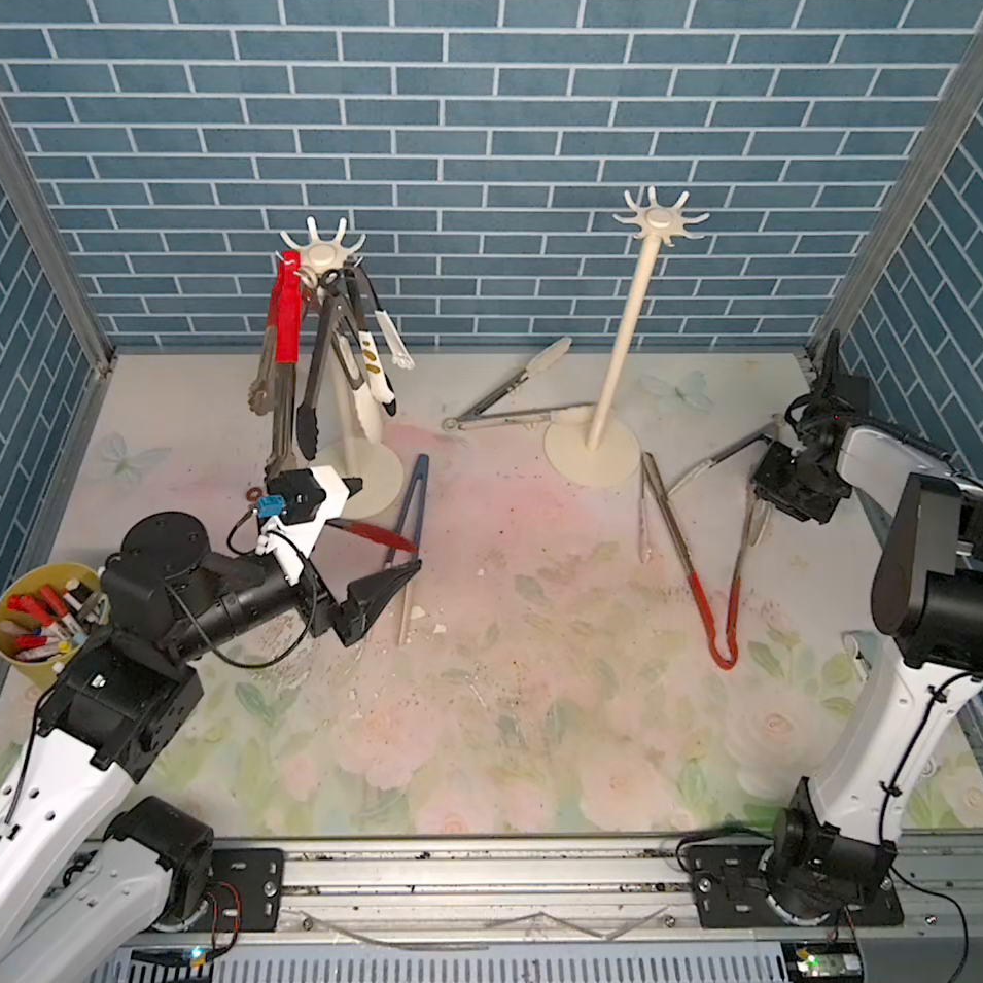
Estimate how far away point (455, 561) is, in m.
0.99
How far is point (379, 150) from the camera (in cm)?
99.6
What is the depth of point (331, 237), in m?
0.78
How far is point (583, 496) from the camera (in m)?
1.06
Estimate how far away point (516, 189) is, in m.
1.04
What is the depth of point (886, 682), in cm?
58.8
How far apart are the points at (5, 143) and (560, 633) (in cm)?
92.8
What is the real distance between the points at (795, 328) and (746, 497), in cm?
35.2
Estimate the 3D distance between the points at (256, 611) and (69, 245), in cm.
77.7
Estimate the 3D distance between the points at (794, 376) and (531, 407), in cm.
44.1
